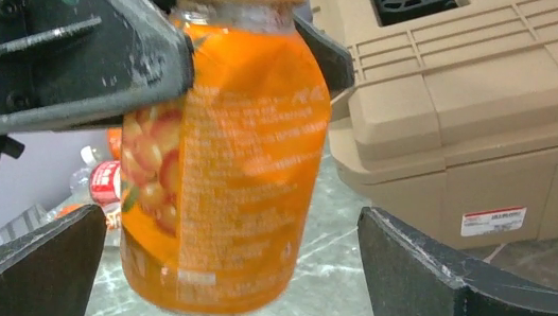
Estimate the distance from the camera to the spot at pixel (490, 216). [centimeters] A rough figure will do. 43 cm
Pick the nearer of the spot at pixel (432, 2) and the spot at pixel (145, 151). the spot at pixel (145, 151)
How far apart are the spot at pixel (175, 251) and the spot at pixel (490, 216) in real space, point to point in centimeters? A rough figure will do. 38 cm
